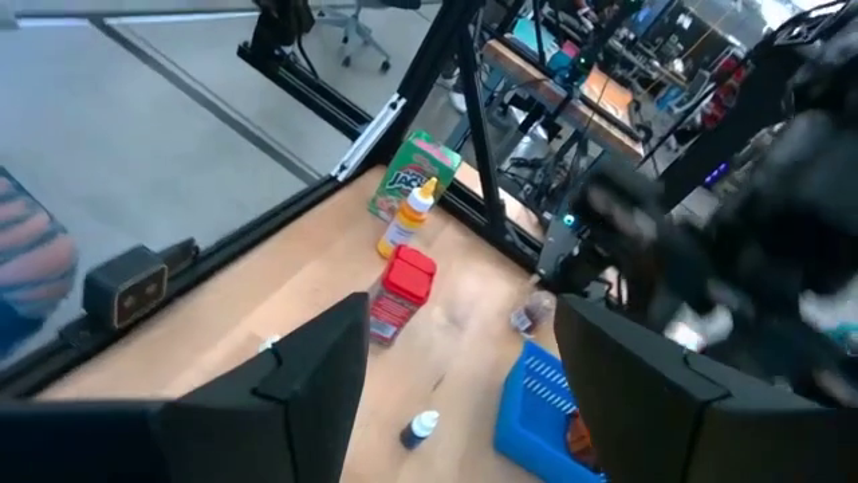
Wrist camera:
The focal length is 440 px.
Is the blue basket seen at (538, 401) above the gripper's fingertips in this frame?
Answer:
No.
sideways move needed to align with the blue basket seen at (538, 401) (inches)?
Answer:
4.5 in to the right.
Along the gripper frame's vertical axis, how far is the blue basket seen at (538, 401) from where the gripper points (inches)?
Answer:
11.4 in down.
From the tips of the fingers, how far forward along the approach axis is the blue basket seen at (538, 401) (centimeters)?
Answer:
30.0 cm.
